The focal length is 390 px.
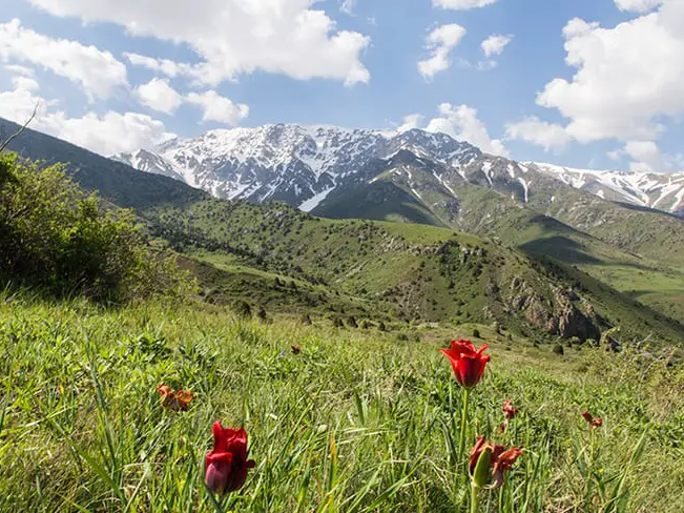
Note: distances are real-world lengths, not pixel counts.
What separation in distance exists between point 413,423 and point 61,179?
53.6 ft

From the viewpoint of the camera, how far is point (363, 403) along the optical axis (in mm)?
2441

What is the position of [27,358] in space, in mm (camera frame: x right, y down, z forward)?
(-2531, 827, 3169)

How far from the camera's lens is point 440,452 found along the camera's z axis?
2642mm

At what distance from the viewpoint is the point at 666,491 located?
298 centimetres

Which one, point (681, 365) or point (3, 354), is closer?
point (3, 354)

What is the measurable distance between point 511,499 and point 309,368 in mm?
2815

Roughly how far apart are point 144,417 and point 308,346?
123 inches

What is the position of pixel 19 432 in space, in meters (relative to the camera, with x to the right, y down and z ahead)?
(-1.64, 0.90, 2.00)

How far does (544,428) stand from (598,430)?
35.7 inches

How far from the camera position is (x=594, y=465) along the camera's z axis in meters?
2.40

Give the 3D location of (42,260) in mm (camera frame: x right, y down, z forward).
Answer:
(-8776, 112, 11521)

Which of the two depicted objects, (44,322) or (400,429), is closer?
(400,429)

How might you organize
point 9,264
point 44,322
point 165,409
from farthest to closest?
1. point 9,264
2. point 44,322
3. point 165,409

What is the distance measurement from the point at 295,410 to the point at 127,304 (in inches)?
282

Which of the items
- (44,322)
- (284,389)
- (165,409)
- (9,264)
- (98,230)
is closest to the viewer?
(165,409)

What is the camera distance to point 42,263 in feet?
37.8

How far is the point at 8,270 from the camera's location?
10.3 metres

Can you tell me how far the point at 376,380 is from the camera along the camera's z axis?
11.7 ft

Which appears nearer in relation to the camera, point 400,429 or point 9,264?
point 400,429

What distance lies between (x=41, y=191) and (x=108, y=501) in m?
14.1

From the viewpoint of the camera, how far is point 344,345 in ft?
22.8

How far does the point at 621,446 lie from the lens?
3215 millimetres
